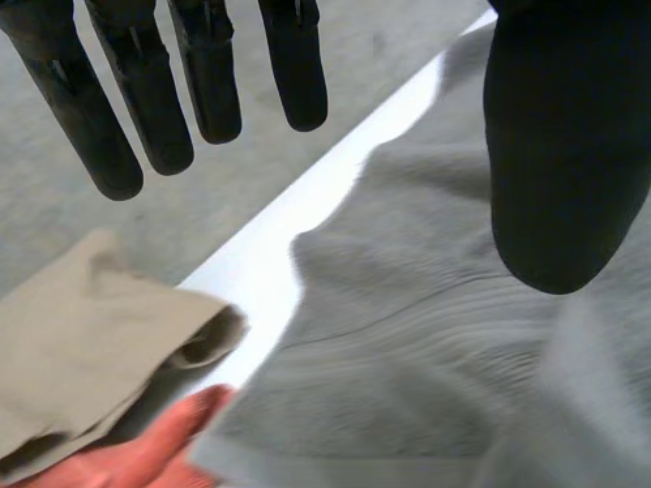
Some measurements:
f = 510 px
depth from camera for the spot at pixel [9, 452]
32.6 cm
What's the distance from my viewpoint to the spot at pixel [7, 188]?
57.3 cm
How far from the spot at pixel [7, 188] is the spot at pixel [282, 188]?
34.4 cm
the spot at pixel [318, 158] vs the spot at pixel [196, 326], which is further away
the spot at pixel [318, 158]
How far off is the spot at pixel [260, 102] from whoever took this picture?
69.0 cm
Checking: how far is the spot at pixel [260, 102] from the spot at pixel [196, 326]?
39.8 cm
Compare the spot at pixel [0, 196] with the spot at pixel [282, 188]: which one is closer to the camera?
the spot at pixel [0, 196]
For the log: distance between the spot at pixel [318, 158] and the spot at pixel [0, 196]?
40.9 cm
